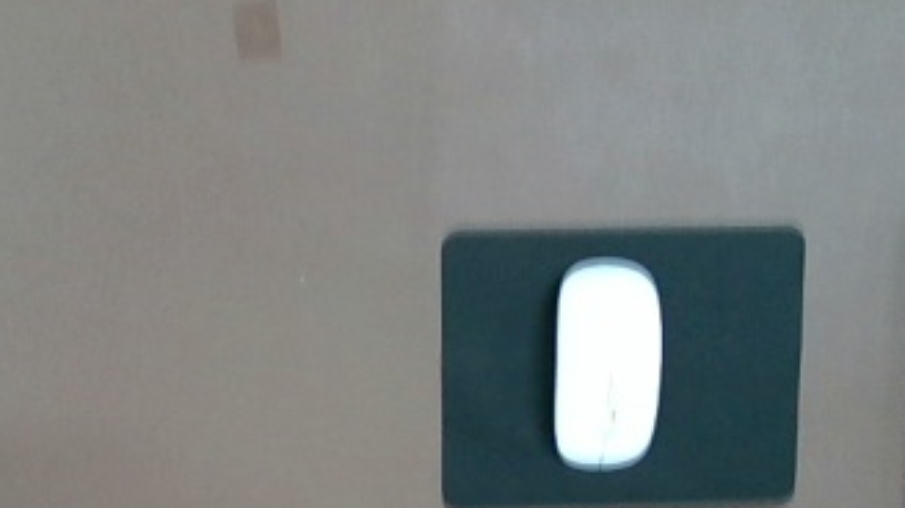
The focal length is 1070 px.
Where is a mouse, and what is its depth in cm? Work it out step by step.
Location: (608, 365)
Endpoints: (604, 471), (611, 258)
Apparent size = √((611 - 604)² + (471 - 258)²) = 213 px
Physical size ≈ 12.2 cm
Depth = focal length × physical size / apparent size = 1070 × 12.2 / 213 = 61.3 cm
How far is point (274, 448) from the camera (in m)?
0.611
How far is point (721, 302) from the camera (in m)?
0.605
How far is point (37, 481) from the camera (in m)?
0.611
